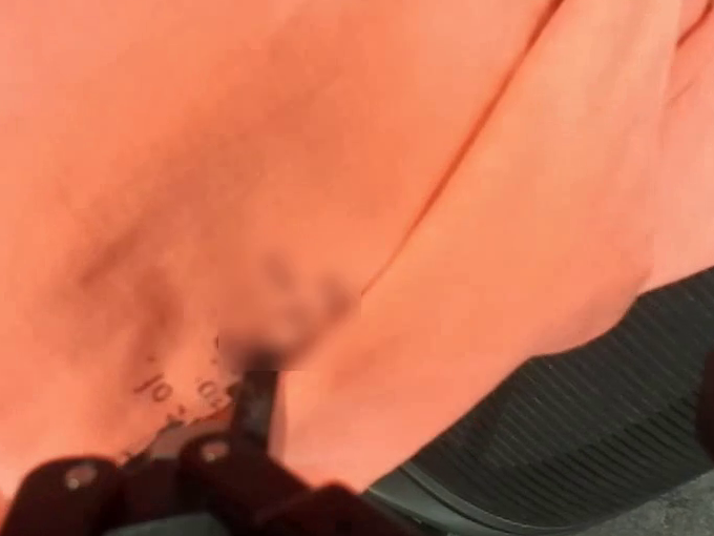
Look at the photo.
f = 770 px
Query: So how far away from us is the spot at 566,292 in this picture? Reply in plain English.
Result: About 6.6 inches.
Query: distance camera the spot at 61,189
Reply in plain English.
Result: Depth: 6.1 inches.
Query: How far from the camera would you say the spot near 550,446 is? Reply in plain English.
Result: 26.4 inches.
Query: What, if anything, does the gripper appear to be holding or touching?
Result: The gripper appears to be touching an orange fabric-like material.
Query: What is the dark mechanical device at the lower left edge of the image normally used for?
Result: Grasping and moving objects.
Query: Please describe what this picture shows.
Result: The picture shows a close view of a smooth orange material with a few folds, with dark gripper parts at the lower left and a dark ribbed surface at the lower right.
